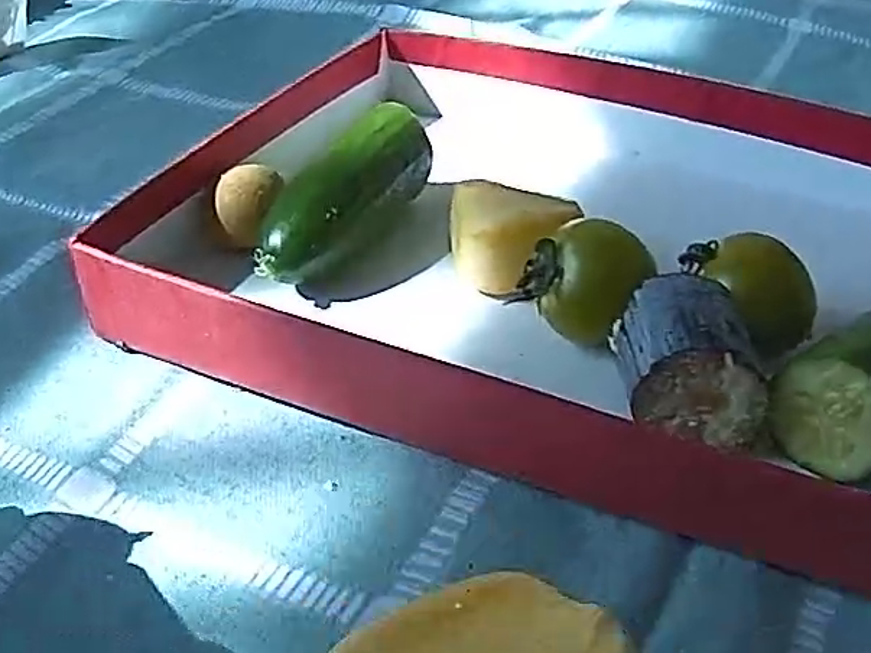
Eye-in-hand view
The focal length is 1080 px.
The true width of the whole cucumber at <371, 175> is 3 cm.
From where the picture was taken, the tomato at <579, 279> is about 28 cm away.
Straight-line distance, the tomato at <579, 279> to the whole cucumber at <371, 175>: 8 cm.
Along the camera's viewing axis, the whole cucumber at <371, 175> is 32 cm out.
